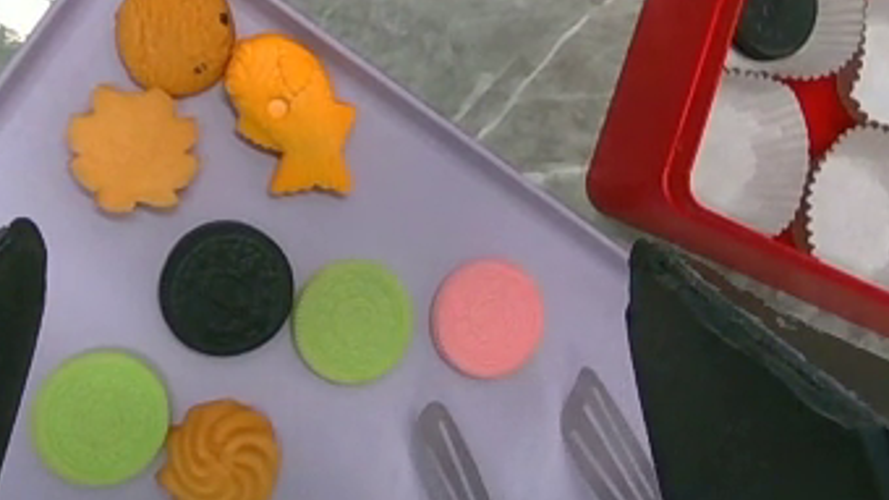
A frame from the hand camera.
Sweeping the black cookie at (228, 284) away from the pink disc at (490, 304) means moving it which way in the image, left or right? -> Left
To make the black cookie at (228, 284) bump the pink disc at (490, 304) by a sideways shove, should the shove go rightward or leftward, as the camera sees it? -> Rightward
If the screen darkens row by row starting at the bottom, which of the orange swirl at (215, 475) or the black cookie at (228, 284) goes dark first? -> The orange swirl
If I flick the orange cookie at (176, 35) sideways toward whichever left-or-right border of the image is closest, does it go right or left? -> Left
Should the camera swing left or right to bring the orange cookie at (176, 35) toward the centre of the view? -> Left
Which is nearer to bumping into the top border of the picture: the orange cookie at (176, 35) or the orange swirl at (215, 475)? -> The orange cookie
